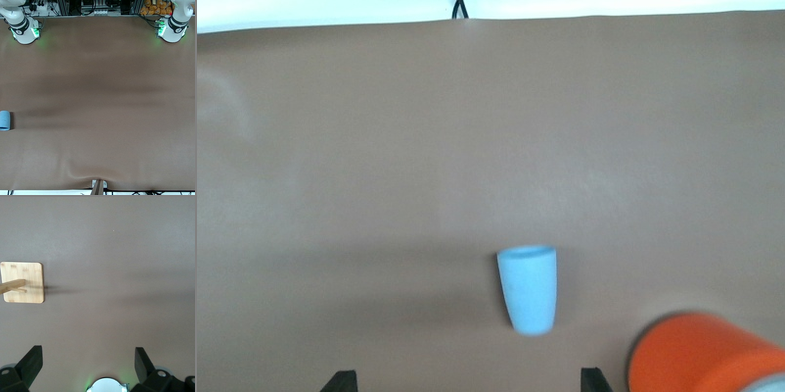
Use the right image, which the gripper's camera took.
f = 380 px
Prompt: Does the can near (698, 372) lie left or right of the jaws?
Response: The can near (698, 372)? right.

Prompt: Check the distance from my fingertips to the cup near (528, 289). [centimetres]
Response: Something like 31.8 centimetres.

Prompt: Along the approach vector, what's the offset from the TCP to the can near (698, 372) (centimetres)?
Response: About 21.6 centimetres along the axis.

